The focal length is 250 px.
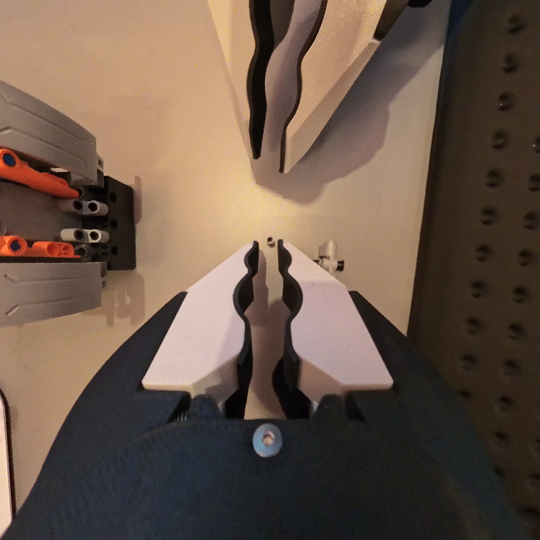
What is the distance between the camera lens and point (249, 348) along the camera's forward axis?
7.7cm

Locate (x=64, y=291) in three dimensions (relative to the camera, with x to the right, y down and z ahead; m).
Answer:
(-0.093, 0.010, 0.111)

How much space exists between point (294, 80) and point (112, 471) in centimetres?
20.6

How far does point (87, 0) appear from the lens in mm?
166

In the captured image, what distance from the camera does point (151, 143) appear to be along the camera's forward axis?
16.8 centimetres

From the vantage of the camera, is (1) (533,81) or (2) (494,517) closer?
(2) (494,517)

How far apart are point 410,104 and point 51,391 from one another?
31.6 cm

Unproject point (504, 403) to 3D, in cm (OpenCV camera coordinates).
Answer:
(13.7, 7.8, 14.5)

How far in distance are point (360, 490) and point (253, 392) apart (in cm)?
14.0

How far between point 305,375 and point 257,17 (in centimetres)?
12.6

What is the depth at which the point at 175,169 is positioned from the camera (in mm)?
168

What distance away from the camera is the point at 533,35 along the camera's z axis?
13.8 cm

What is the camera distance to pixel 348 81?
0.310 ft

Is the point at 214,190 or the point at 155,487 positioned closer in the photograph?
the point at 155,487

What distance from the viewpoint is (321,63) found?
9.0cm

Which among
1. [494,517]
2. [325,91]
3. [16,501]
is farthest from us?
[16,501]

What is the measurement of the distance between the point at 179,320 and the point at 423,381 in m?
0.073

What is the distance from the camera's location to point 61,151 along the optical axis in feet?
0.361

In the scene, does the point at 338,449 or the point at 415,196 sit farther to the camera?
the point at 415,196

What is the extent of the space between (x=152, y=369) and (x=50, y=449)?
23 millimetres

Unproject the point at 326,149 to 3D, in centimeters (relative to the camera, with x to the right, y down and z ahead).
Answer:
(3.8, -8.0, 16.4)

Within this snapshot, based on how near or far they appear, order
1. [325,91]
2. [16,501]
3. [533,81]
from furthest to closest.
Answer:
[16,501]
[533,81]
[325,91]

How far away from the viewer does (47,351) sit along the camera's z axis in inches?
6.92
